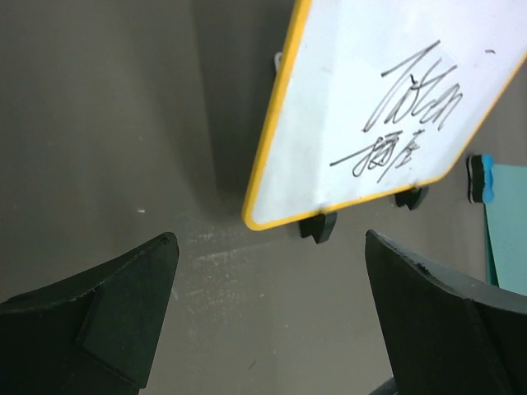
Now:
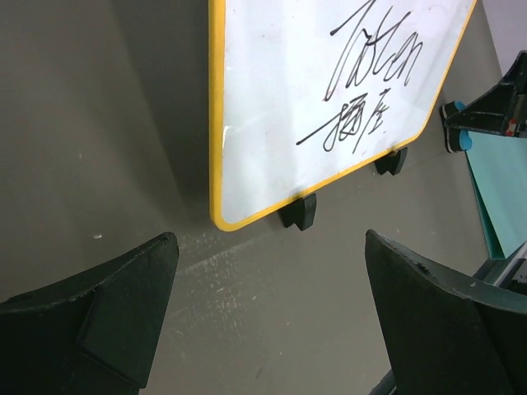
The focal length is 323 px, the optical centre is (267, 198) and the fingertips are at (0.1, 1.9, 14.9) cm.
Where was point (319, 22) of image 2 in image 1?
[373, 64]
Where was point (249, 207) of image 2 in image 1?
[277, 213]
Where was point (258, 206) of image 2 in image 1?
[284, 213]
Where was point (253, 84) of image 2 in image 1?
[306, 107]
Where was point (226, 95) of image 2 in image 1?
[282, 114]
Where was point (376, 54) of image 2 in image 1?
[418, 98]
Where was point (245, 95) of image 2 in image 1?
[297, 116]
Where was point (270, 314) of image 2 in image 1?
[273, 313]
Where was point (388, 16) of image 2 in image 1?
[436, 66]
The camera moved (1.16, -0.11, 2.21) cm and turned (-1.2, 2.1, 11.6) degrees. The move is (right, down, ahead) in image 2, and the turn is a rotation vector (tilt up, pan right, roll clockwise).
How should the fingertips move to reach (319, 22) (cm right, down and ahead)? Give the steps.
In image 1: (373, 64)
Lens distortion: small
Corrected for the turn = (373, 64) rotated by (1.2, -2.1, -11.6) degrees = (331, 40)
Shift in y = 40 - 22 = 18 px
Pixels from centre = 40 - 198 = -158 px
Depth = (focal length × move down - pixels from centre × move ahead) / shift = (323 × (-0.11) - (-158) × 2.21) / 18 = (-35.53 - (-349.18)) / 18 = 313.65 / 18 = 17.4 cm
Right of the camera = (x - centre x) × depth / focal length = (319 - 267) × 17.4 / 323 = 2.8 cm
Down from the camera = (y - centre y) × depth / focal length = (22 - 198) × 17.4 / 323 = -9.5 cm
Offset = (right, down, depth) - fingertips = (2.8, -9.5, 17.4) - (0.1, 1.9, 14.9) = (2.7, -11.4, 2.5) cm
Between the fingers? no
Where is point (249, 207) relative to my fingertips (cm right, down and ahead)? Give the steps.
In image 1: (277, 213)
Lens distortion: small
Corrected for the turn = (277, 213) rotated by (1.2, -2.1, -11.6) degrees = (267, 205)
Shift in x = 267 - 249 = 18 px
Pixels from centre = 267 - 267 = 0 px
Depth = (focal length × move right - pixels from centre × move ahead) / shift = (323 × 1.16 - 0 × 2.21) / 18 = (374.68 - 0) / 18 = 374.68 / 18 = 20.8 cm
Right of the camera = (x - centre x) × depth / focal length = (249 - 267) × 20.8 / 323 = -1.2 cm
Down from the camera = (y - centre y) × depth / focal length = (207 - 198) × 20.8 / 323 = 0.6 cm
Offset = (right, down, depth) - fingertips = (-1.2, 0.6, 20.8) - (0.1, 1.9, 14.9) = (-1.3, -1.3, 5.9) cm
Between the fingers? no
